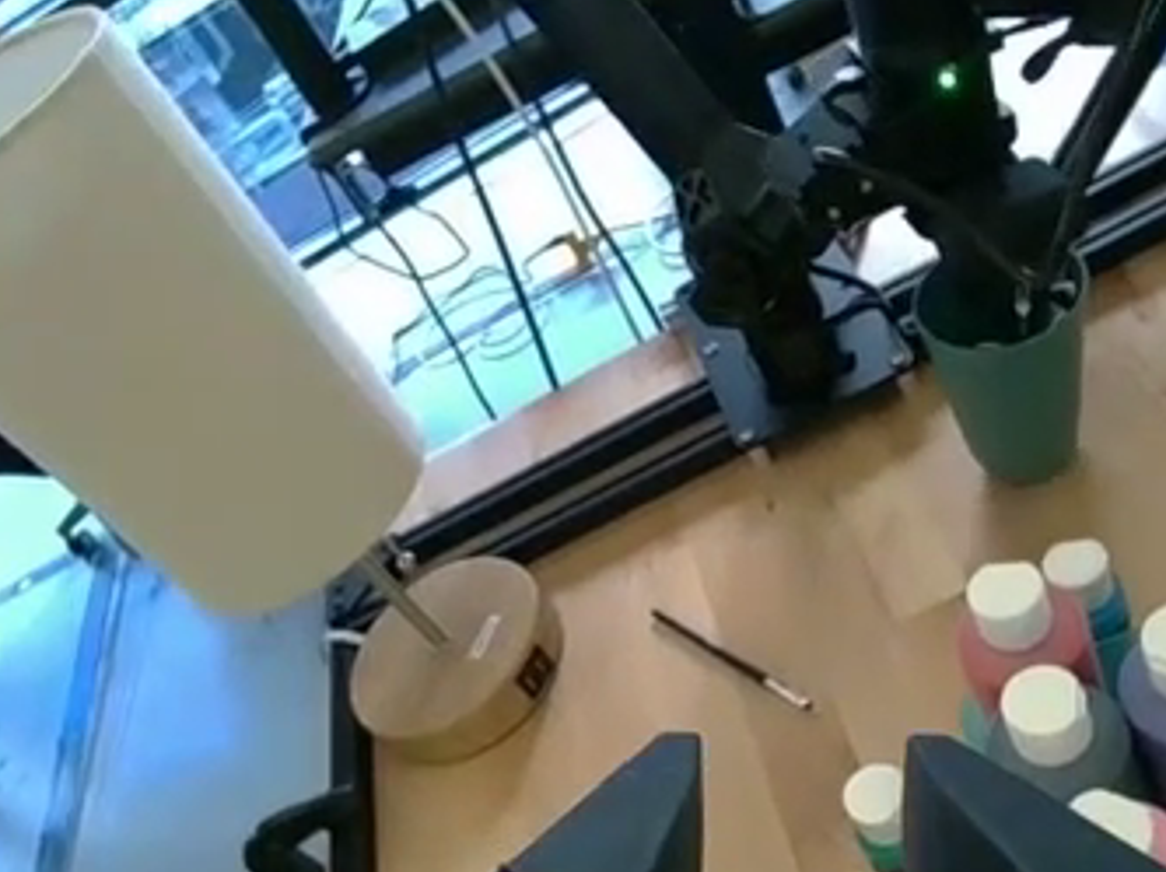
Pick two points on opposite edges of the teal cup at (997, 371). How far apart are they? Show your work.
True span: about 7.2 cm
Edges: (936, 371), (1080, 371)
Span in pixels = 1080 - 936 = 144 px
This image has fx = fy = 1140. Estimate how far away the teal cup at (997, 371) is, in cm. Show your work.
Depth = focal length * true span / span in pixels = 1140 * 7.2 / 144 = 57.0 cm
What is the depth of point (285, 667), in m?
2.256
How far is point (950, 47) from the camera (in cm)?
48.9
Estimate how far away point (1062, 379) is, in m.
0.581
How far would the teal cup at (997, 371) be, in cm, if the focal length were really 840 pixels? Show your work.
Depth = focal length * true span / span in pixels = 840 * 7.2 / 144 = 42.0 cm
